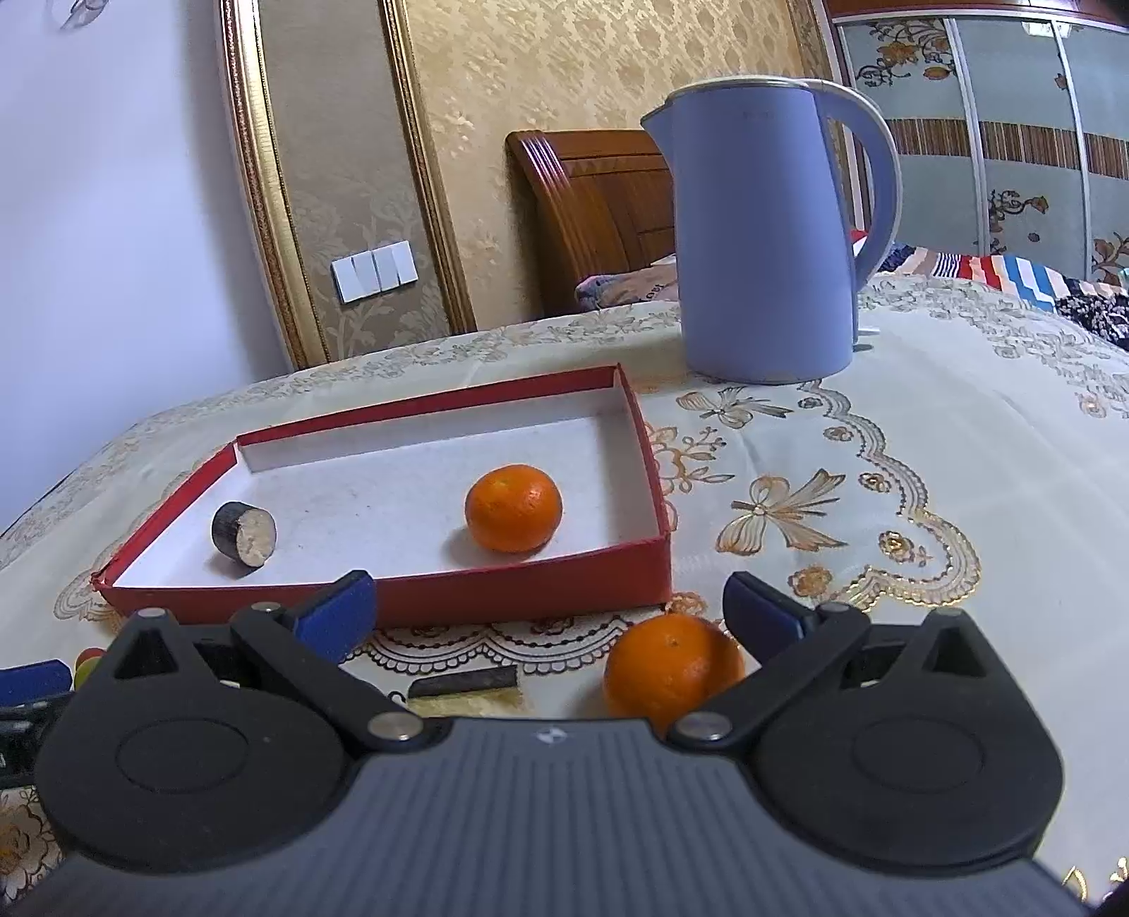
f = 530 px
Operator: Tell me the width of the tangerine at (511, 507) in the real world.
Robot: Probably around 1.7 in.
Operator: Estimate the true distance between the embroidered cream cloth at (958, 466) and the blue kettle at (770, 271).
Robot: They're about 7.4 in apart.
